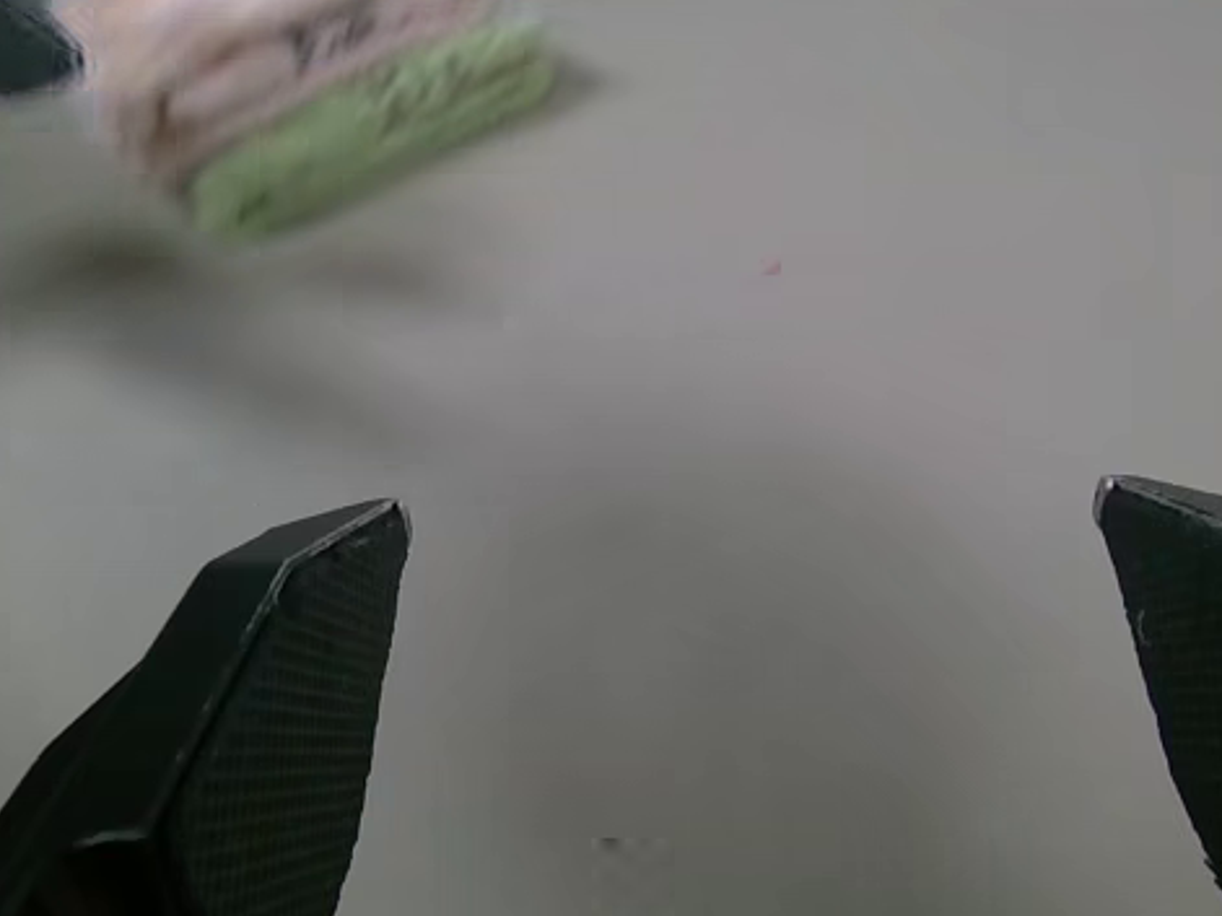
* **est. length of the towel near (377, 125):** 16.6 centimetres
